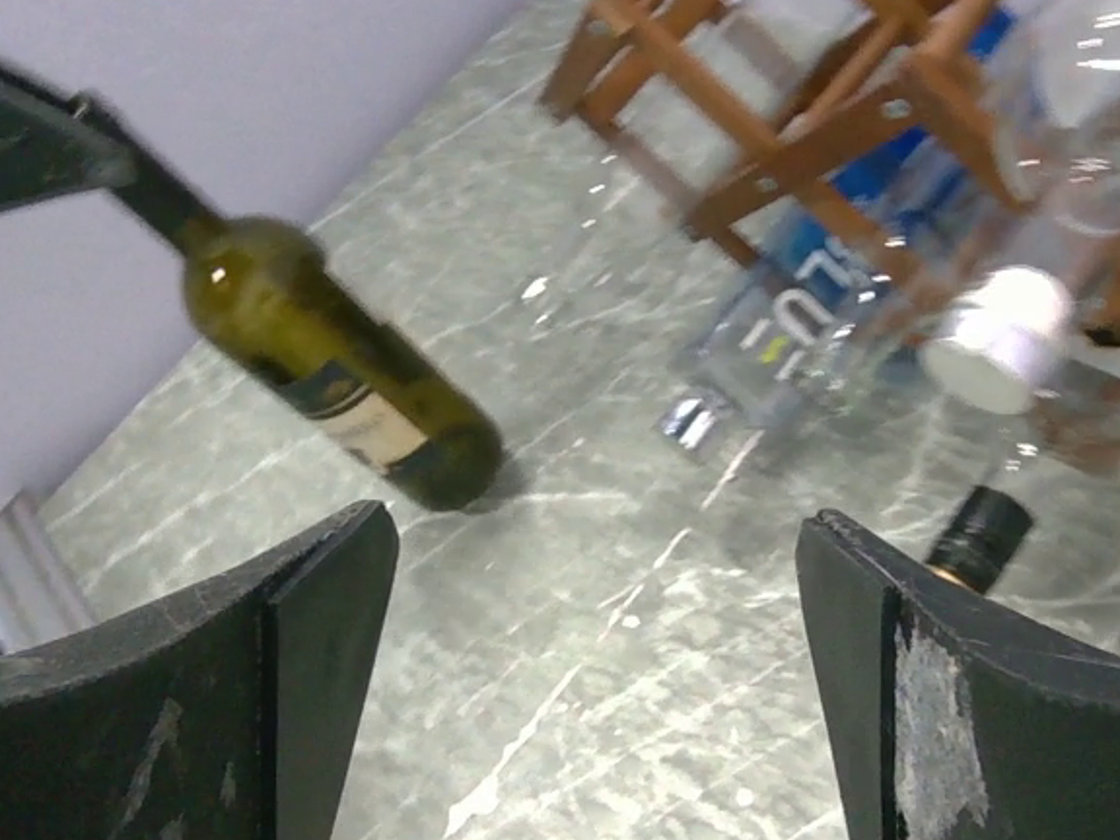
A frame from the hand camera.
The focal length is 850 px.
**Question:** Grasp planning: width of the white cap at (994, 349)?
a: 0.007m
b: 0.031m
c: 0.015m
d: 0.003m
**Answer:** b: 0.031m

**Question:** Depth reading at the label at (358, 420)?
a: 0.894m
b: 0.454m
**Answer:** b: 0.454m

**Question:** Which is farther from the spot the photo was taken from, the white cap at (994, 349) or the wine bottle at (284, 323)?
a: the white cap
b: the wine bottle
**Answer:** b: the wine bottle

